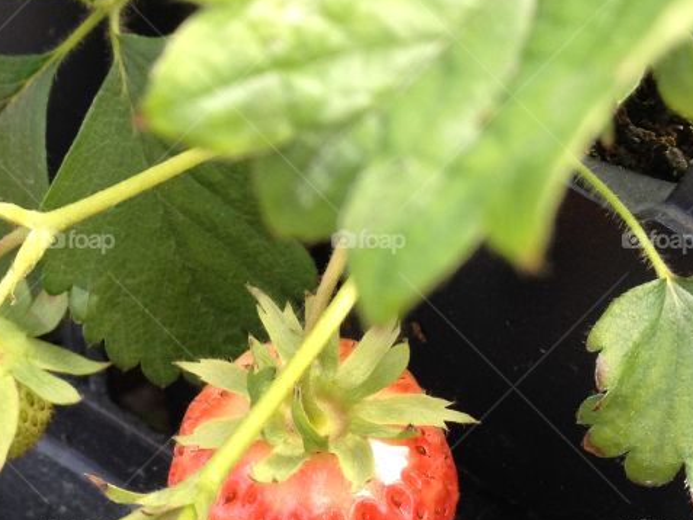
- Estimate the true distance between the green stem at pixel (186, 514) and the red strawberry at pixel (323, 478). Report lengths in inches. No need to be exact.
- 2 in.
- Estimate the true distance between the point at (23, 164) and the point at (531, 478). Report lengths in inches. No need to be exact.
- 3 in.
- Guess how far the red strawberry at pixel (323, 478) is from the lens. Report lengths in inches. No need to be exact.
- 12 in.
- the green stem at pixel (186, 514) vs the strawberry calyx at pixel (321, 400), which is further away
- The strawberry calyx.
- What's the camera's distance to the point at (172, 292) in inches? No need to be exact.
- 13 in.
